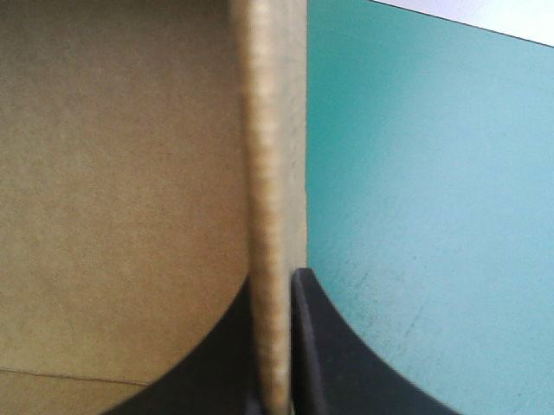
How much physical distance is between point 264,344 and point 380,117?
0.351 metres

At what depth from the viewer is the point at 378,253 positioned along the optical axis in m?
0.347

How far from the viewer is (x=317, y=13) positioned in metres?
0.483

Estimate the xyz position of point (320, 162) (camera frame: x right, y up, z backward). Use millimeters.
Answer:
(41, 23, -394)

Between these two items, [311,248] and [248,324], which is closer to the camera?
[248,324]

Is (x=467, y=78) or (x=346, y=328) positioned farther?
(x=467, y=78)

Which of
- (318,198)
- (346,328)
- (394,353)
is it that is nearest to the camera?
(346,328)

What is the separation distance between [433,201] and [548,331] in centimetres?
12.1

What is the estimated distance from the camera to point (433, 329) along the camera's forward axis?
1.035ft

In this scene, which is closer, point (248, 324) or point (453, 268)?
point (248, 324)

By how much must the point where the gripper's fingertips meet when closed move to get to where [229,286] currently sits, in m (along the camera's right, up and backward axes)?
(-0.019, -0.006, -0.044)

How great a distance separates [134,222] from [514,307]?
0.282 metres

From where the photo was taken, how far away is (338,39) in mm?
459

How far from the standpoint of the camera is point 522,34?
1.389ft

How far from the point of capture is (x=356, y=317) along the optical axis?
0.328m

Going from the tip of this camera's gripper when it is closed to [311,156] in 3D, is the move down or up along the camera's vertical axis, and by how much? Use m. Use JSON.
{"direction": "up", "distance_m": 0.062}

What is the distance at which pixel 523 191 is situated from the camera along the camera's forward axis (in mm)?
349

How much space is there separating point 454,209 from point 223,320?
0.306m

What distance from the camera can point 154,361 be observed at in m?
0.178

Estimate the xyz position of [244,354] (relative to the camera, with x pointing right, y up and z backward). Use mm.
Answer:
(-6, -30, -76)

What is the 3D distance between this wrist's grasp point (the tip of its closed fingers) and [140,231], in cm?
6.8

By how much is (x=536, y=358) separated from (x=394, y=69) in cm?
27.5

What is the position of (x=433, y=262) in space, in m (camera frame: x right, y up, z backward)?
(0.123, -0.059, -0.337)

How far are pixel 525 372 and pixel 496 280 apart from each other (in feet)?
0.209

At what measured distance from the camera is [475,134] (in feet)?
1.245

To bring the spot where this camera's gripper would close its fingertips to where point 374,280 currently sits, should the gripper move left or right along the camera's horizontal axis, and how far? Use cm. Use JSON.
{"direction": "right", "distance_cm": 7.6}

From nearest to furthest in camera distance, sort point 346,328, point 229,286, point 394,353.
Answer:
point 346,328 < point 229,286 < point 394,353
